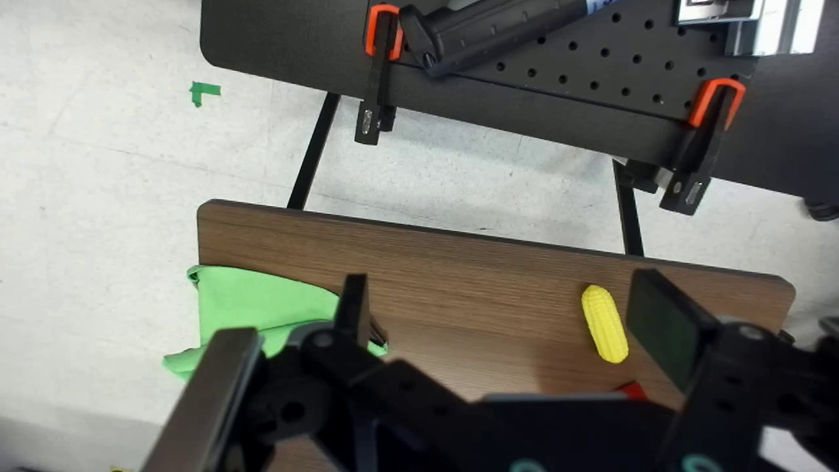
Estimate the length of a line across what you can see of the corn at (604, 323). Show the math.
True span: about 9.1 cm
Endpoints: (590, 284), (619, 363)
Span in pixels = sqrt((619 - 590)^2 + (363 - 284)^2) = 84 px
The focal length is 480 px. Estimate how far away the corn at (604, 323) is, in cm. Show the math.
Depth = focal length * true span / span in pixels = 480 * 9.1 / 84 = 52.0 cm
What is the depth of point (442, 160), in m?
1.276
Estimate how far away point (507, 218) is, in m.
1.319
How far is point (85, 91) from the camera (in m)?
1.281
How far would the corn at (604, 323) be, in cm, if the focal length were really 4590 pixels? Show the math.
Depth = focal length * true span / span in pixels = 4590 * 9.1 / 84 = 497.2 cm
